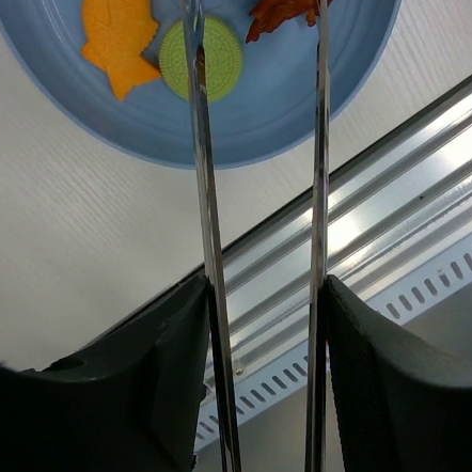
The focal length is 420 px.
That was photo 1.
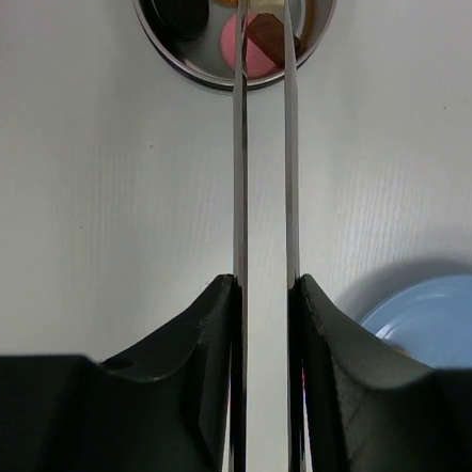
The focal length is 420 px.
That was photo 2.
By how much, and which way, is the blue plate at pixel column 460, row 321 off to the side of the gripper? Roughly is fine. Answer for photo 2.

In the left-right direction, the blue plate at pixel column 460, row 321 is displaced from the claw by 169 millimetres right.

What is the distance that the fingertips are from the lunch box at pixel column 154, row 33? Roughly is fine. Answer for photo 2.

Measured at the fingertips, my distance to the lunch box at pixel column 154, row 33 is 187 millimetres.

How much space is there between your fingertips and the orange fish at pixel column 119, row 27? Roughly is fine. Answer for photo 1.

Straight-line range from the fingertips to the orange fish at pixel column 119, row 27: 151 millimetres.

